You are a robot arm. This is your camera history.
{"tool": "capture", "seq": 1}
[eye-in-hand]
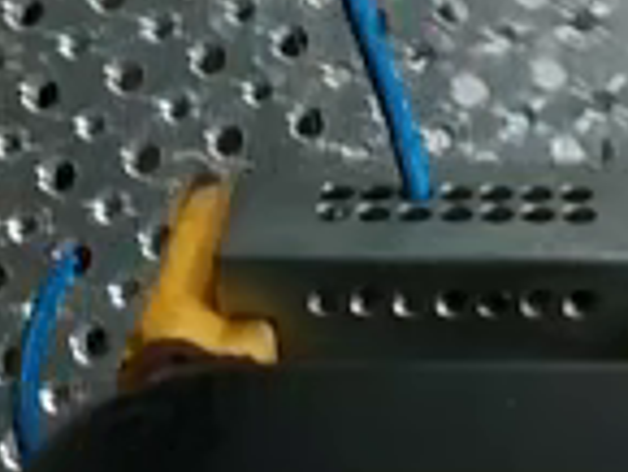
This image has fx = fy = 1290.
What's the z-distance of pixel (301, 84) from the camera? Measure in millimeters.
311 millimetres
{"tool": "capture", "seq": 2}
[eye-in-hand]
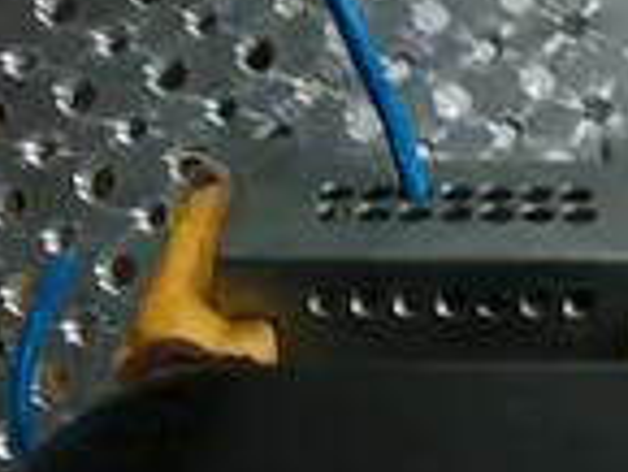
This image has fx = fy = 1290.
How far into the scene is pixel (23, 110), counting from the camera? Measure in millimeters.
292 millimetres
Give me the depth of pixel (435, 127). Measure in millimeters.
286 millimetres
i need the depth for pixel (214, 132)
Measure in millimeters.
289 millimetres
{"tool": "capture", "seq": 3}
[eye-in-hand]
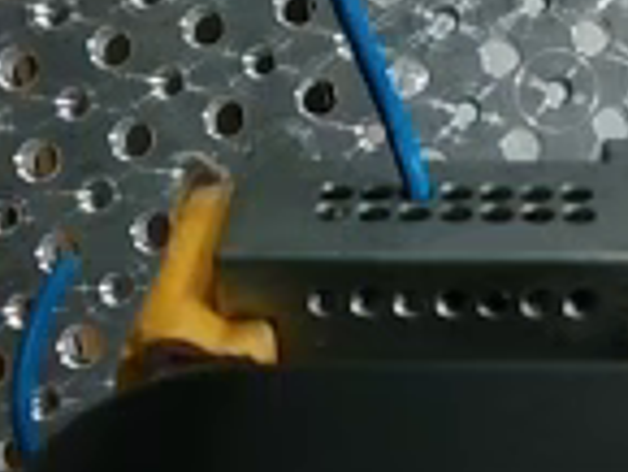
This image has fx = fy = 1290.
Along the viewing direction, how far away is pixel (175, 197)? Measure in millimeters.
279 millimetres
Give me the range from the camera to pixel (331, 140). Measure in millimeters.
276 millimetres
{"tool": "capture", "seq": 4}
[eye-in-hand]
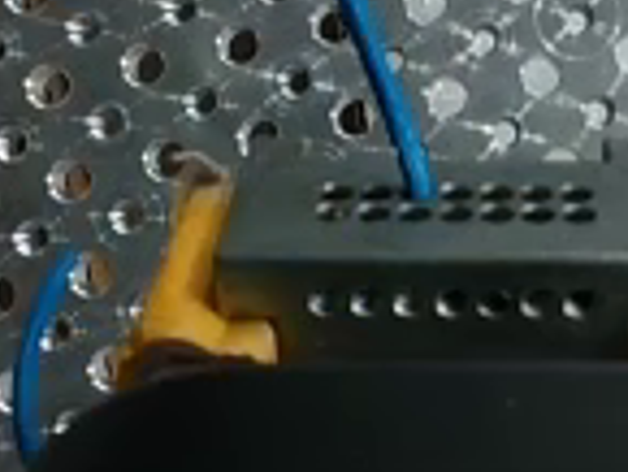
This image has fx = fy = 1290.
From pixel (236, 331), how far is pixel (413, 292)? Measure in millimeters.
16 millimetres
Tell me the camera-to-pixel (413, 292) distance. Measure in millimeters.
116 millimetres
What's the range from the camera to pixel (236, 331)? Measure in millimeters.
117 millimetres
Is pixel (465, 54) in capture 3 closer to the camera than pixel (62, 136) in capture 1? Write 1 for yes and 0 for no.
1
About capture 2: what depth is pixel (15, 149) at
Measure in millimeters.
292 millimetres
